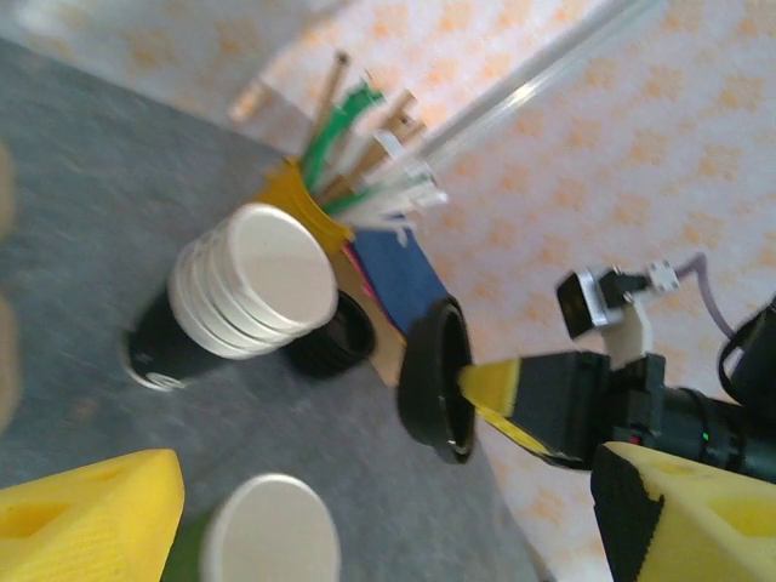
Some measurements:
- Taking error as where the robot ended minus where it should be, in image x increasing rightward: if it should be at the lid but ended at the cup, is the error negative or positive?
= negative
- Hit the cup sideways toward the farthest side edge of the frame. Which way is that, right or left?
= right
